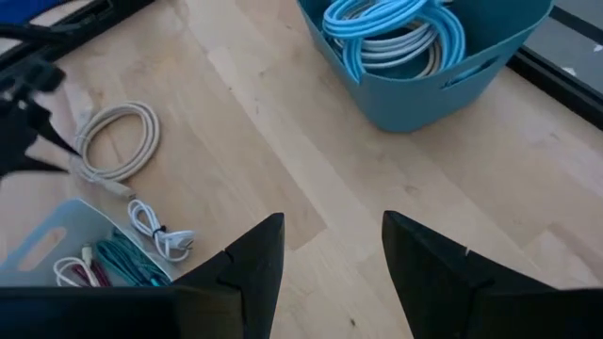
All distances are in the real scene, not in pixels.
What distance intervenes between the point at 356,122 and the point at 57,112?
500 mm

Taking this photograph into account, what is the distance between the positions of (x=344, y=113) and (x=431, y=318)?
343mm

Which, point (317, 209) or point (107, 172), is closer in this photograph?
point (317, 209)

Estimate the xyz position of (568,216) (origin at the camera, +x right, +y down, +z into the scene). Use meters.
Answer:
(0.261, 0.044, 0.297)

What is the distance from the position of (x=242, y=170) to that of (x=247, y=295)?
0.338 metres

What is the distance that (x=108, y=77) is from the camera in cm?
51.9

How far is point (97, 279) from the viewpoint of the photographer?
0.350 m

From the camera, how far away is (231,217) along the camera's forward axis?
367 millimetres

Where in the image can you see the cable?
(119, 141)

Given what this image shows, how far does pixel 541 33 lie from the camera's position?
135.8 centimetres

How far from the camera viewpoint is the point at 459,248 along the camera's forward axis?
7.5 cm

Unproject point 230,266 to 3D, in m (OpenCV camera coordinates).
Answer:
(-0.016, 0.020, 0.065)

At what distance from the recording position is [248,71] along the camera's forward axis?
18.17 inches

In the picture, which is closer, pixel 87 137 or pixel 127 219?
pixel 127 219

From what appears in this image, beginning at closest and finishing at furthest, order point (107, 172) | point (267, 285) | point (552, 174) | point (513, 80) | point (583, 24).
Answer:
1. point (267, 285)
2. point (552, 174)
3. point (513, 80)
4. point (107, 172)
5. point (583, 24)

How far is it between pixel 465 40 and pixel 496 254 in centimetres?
26.2

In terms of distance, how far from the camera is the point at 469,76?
0.307 meters

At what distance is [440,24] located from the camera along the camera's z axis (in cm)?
35.8
